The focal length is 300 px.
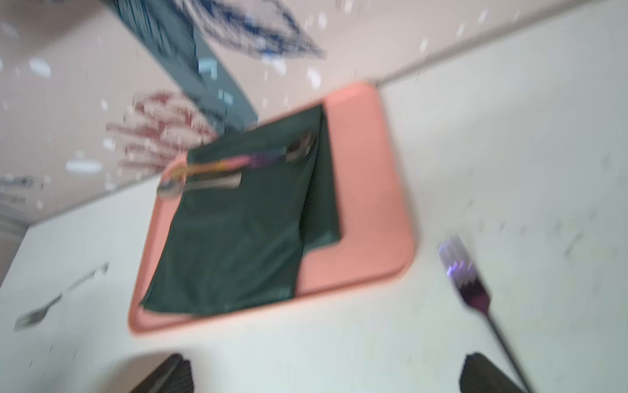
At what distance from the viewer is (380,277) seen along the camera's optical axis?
0.293 m

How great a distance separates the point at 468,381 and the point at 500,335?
0.620ft

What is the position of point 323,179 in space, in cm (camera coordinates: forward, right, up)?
(35.9, 1.2, 1.9)

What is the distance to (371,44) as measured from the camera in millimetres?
395

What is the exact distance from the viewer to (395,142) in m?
0.366

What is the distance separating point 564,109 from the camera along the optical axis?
0.996 ft

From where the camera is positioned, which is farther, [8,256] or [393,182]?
[8,256]

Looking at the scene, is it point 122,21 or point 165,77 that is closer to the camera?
point 122,21

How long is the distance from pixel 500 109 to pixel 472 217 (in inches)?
5.21

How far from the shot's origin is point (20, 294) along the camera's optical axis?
52.5cm

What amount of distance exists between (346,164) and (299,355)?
0.207 m

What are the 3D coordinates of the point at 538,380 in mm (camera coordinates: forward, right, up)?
(215, 167, -127)

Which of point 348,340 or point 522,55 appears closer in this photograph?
point 348,340

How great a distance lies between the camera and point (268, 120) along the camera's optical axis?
488mm

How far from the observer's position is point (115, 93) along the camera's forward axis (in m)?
0.464

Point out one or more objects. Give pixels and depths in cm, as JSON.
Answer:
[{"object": "dark fork", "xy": [470, 289], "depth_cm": 26.0}]

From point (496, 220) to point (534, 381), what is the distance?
124mm

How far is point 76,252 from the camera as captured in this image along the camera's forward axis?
1.713 ft
